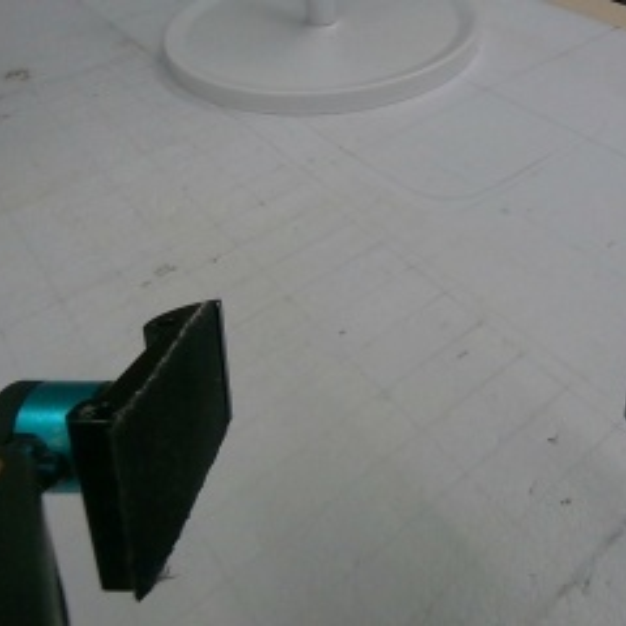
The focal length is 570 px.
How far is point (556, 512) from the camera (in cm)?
15.9
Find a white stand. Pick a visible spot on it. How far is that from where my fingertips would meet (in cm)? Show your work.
Where the fingertips would meet: pixel (414, 345), depth ≈ 11.2 cm
White stand: pixel (267, 56), depth ≈ 34.9 cm
Forward = object depth − fingertip depth = 34.9 − 11.2 = 23.7 cm
Right of the fingertips ≈ -7.2 cm
Down from the fingertips ≈ -16.5 cm
Total distance = √(forward² + right² + down²) = √(23.7² + (-7.2)² + (-16.5)²) = 29.8 cm
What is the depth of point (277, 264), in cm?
23.5
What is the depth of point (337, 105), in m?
0.315
